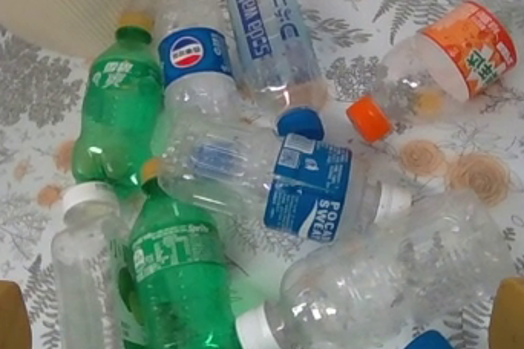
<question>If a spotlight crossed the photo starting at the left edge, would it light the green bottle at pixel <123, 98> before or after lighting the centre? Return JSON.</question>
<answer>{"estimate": "before"}</answer>
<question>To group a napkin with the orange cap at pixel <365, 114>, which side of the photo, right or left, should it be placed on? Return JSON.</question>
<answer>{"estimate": "right"}</answer>
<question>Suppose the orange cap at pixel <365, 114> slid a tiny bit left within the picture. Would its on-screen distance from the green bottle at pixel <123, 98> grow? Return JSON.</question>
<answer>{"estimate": "no"}</answer>
